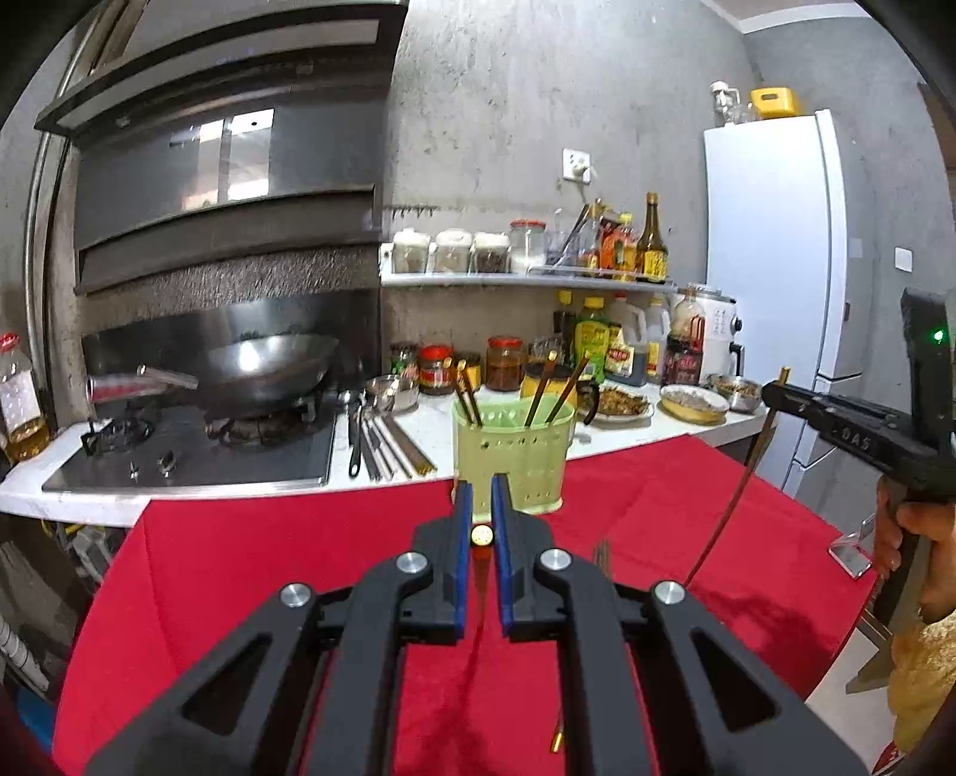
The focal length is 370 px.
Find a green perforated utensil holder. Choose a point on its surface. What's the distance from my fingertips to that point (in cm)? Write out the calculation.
Where the fingertips would meet: pixel (476, 497), depth ≈ 13.1 cm
Green perforated utensil holder: pixel (511, 457), depth ≈ 41.4 cm
Forward = object depth - fingertip depth = 41.4 - 13.1 = 28.3 cm
Right of the fingertips ≈ 4.0 cm
Down from the fingertips ≈ 2.9 cm
Distance = √(forward² + right² + down²) = √(28.3² + 4.0² + 2.9²) = 28.7 cm
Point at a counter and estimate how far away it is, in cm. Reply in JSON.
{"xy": [432, 434], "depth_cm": 68.4}
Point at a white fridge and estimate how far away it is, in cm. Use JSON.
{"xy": [777, 269], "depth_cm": 76.6}
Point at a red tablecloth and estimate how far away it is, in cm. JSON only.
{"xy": [269, 567], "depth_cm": 33.0}
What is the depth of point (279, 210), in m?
0.653
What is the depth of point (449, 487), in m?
0.505
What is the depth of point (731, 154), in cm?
79.5
